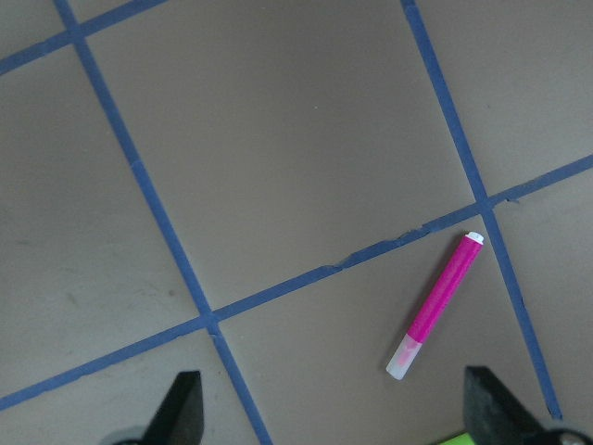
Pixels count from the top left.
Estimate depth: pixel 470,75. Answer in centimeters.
Close to 32.7cm.
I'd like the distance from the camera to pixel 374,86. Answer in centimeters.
Close to 32.6cm.
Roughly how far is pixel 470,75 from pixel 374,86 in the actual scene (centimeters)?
Close to 7.3cm.
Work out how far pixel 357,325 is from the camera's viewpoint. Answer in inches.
13.9in from the camera.
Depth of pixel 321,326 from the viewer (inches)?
Pixel 321,326 sits about 13.9in away.
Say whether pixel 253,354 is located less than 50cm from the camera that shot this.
Yes.
